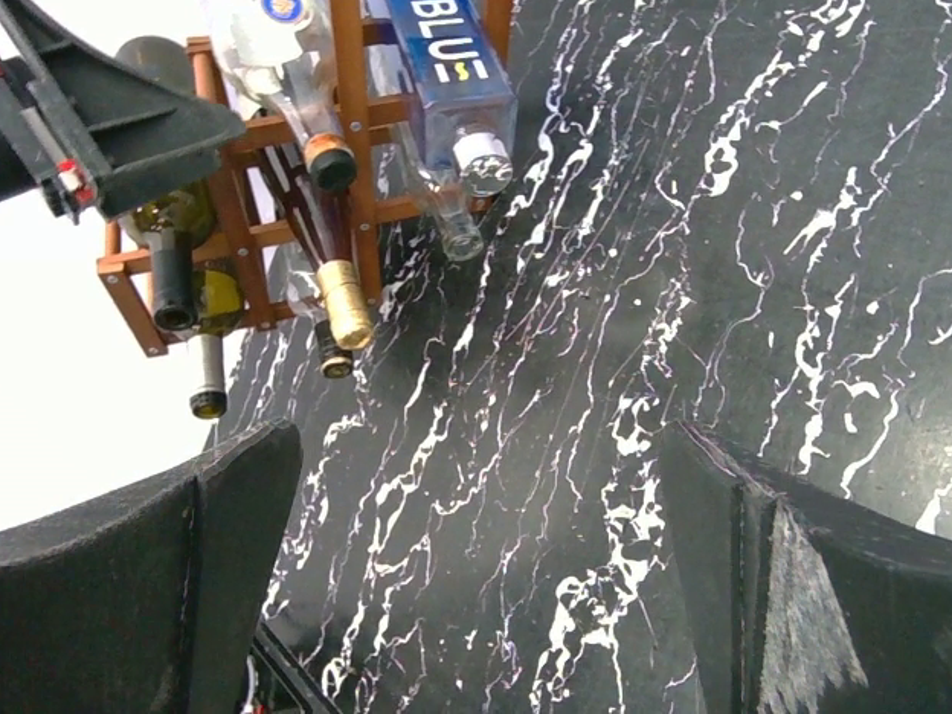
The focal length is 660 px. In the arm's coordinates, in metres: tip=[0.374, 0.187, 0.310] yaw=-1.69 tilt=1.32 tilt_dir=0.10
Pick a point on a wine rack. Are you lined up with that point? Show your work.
Wine rack: pixel (368, 115)
Spot straight below the gripper: (838, 529)
Offset right in the picture ≈ -0.231 m
Offset up in the picture ≈ 0.300 m
Picture right, in the arm's axes = (cos(yaw), sin(yaw)) = (cos(-1.69), sin(-1.69)) = (-0.119, -0.993)
Picture up, in the arm's axes = (-sin(yaw), cos(yaw)) = (0.993, -0.119)
Move = offset right · picture right + offset up · picture up = -0.231 · (-0.119, -0.993) + 0.300 · (0.993, -0.119) = (0.325, 0.194) m
Target = tip + move = (0.374, 0.187) + (0.325, 0.194) = (0.699, 0.381) m
Length of the move = √(0.325² + 0.194²) = 0.378 m
Lined up (within 0.02 m)? 0.378 ≥ 0.02, so no
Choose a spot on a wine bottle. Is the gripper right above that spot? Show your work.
Wine bottle: pixel (269, 16)
Spot straight below the gripper: (838, 529)
Offset right in the picture ≈ -0.229 m
Offset up in the picture ≈ 0.322 m
Picture right, in the arm's axes = (cos(yaw), sin(yaw)) = (cos(-1.69), sin(-1.69)) = (-0.119, -0.993)
Picture up, in the arm's axes = (-sin(yaw), cos(yaw)) = (0.993, -0.119)
Move = offset right · picture right + offset up · picture up = -0.229 · (-0.119, -0.993) + 0.322 · (0.993, -0.119) = (0.347, 0.189) m
Target = tip + move = (0.374, 0.187) + (0.347, 0.189) = (0.721, 0.376) m
Length of the move = √(0.347² + 0.189²) = 0.395 m
Lined up (within 0.02 m)? 0.395 ≥ 0.02, so no
